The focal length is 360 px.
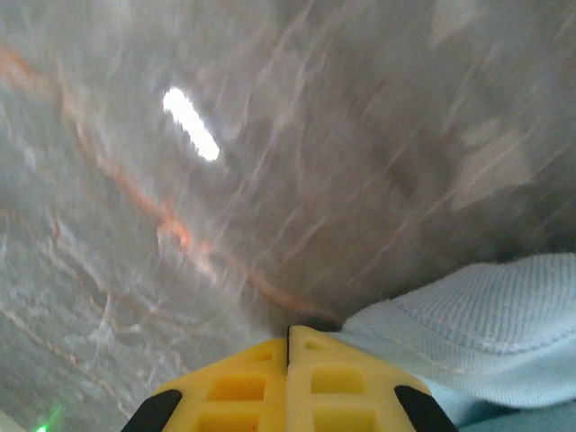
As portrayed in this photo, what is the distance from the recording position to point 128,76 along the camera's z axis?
0.240ft

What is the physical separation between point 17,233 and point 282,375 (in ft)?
0.28

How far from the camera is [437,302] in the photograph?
7.4 centimetres

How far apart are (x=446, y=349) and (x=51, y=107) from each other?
0.10m

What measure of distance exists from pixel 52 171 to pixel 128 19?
0.139ft

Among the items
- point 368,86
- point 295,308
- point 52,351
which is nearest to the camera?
point 368,86

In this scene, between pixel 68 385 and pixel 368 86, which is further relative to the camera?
pixel 68 385

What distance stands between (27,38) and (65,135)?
0.02 meters

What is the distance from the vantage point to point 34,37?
7.3 centimetres

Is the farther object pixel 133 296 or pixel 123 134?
pixel 133 296

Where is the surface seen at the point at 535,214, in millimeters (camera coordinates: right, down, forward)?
(52, 0, 73)

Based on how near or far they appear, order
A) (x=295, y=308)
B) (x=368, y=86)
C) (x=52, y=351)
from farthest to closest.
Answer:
1. (x=52, y=351)
2. (x=295, y=308)
3. (x=368, y=86)

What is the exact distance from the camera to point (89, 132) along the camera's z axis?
8.0 centimetres

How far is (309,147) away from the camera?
74 millimetres

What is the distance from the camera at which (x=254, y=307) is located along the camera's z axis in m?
0.10

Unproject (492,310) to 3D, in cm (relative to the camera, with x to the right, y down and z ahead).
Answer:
(4.0, 1.8, 6.7)

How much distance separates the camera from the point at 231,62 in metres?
0.07

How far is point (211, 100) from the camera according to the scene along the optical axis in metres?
0.07

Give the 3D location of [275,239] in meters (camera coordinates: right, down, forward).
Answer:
(-0.002, 0.006, 0.086)

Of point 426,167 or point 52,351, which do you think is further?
point 52,351

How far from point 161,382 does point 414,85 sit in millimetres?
116

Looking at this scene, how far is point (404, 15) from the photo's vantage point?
61 mm
